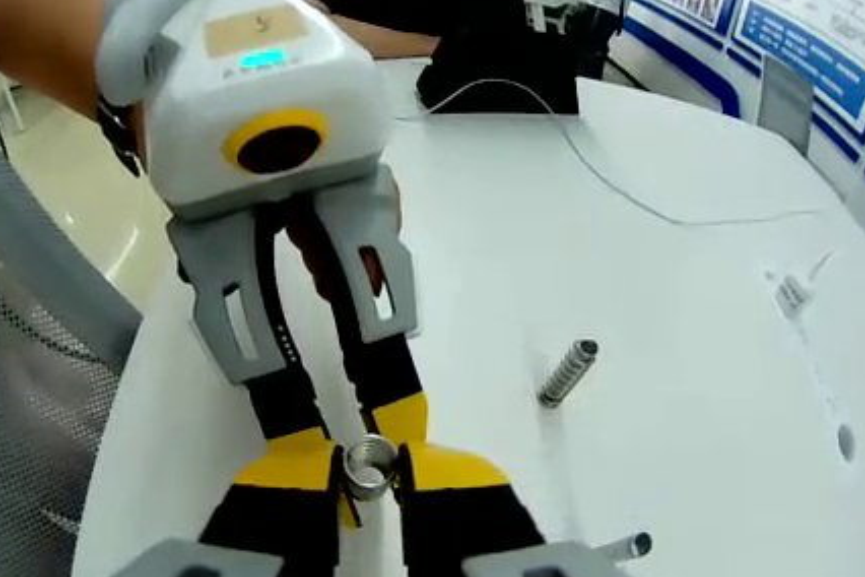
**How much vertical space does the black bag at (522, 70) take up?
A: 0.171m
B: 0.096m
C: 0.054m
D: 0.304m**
B

